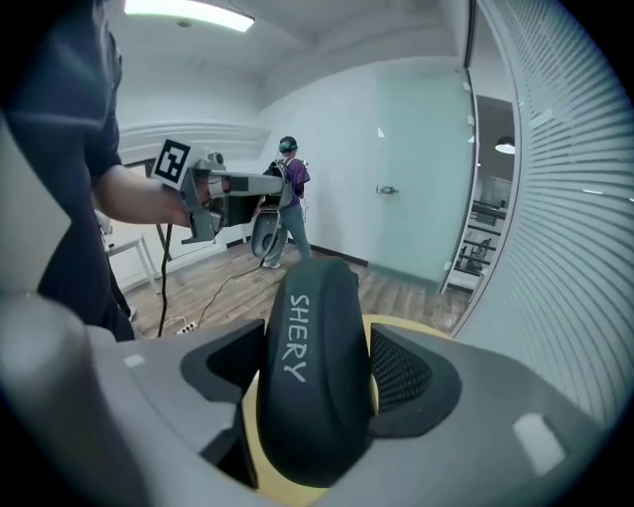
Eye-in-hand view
Give me the range from the camera to pixel (x=396, y=234). [metres]
1.51m
Is the camera closer to pixel (x=398, y=309) than to pixel (x=360, y=200)? Answer yes or no.
Yes
Give the depth of pixel (x=194, y=312) relative to the camera. [metres]
1.22m
Please report the distance between the lens and pixel (x=269, y=149). [metres]
2.24m
Of pixel (x=293, y=251) and pixel (x=206, y=314), which is a longer way from the camera?
Pixel (x=293, y=251)
What's the straight distance from pixel (x=398, y=309) over to pixel (x=269, y=149)? [metres]
2.97m
Tell me how far it is between pixel (x=293, y=251) and pixel (x=194, y=312). [metres]
1.62m
